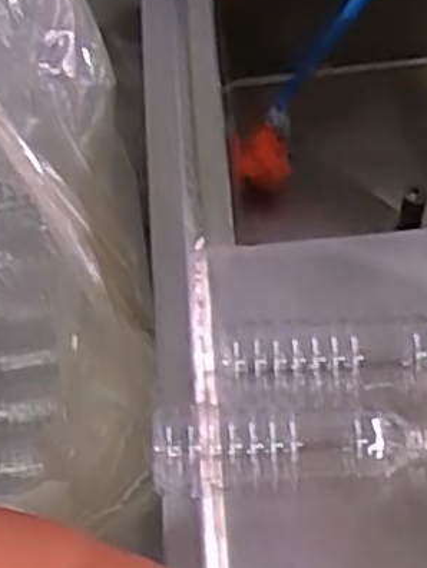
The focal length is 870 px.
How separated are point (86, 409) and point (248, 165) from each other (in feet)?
1.673

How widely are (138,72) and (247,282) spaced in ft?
3.040

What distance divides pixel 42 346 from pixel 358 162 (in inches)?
21.81

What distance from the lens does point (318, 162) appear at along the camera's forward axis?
1220 millimetres

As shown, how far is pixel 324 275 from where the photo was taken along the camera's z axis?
0.630 metres

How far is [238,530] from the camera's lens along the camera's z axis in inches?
21.43

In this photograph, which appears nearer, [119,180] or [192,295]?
[192,295]

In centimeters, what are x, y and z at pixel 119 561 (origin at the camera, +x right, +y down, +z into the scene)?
(-4.2, 12.5, 37.9)

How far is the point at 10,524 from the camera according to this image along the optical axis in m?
0.364

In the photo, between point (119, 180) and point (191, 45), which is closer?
point (119, 180)

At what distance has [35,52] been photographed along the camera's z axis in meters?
0.753

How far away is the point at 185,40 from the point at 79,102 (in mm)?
619

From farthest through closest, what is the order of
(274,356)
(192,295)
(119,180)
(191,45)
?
(191,45)
(119,180)
(192,295)
(274,356)

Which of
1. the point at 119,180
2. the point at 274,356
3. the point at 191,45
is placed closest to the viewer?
the point at 274,356

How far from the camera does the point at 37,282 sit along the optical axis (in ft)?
2.858

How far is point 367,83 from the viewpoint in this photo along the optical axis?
119.8cm

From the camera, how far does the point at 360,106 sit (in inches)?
47.22

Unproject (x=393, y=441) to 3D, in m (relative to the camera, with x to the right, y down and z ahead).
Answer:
(0.110, 0.096, 0.521)

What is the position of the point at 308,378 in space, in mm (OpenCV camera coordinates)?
(62, 62, 560)

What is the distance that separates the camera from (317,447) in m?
0.564

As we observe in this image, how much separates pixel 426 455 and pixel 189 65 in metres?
1.016

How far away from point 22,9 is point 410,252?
15.53 inches
